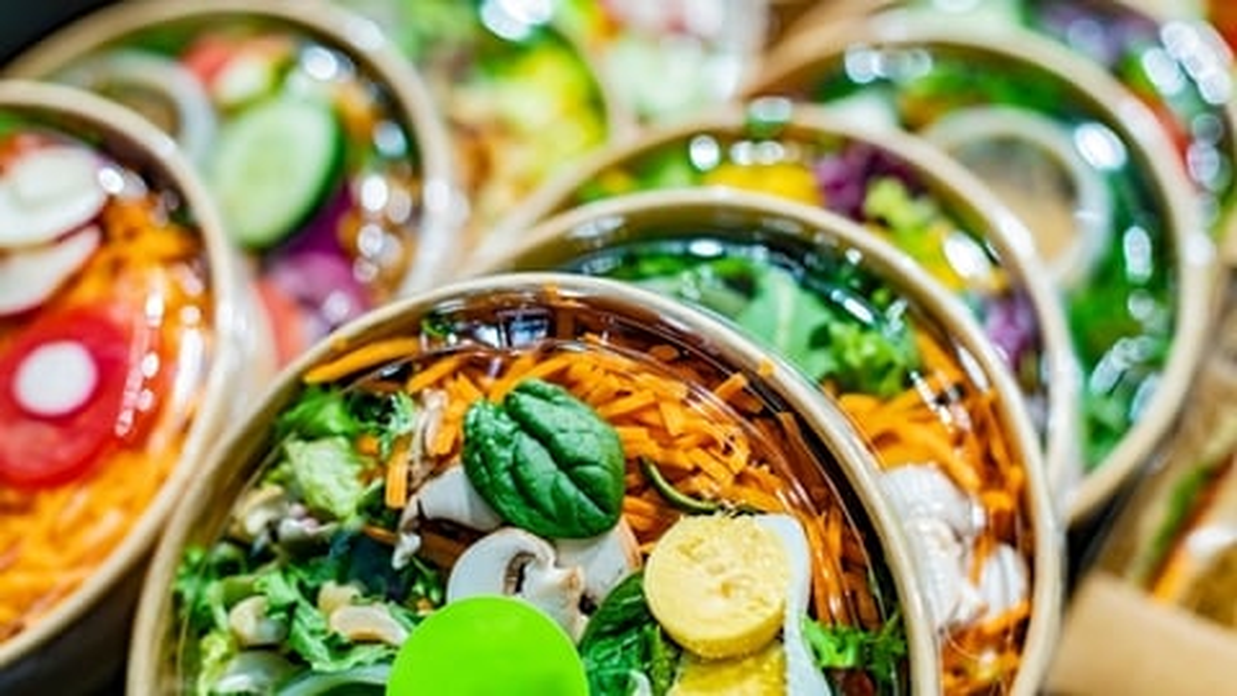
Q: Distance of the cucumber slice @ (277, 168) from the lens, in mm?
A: Its depth is about 760 millimetres.
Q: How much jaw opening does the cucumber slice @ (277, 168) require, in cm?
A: That'd be about 4.2 centimetres.
